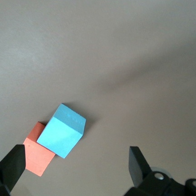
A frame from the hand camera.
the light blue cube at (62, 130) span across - 6.1 centimetres
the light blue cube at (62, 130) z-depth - 29.9 centimetres
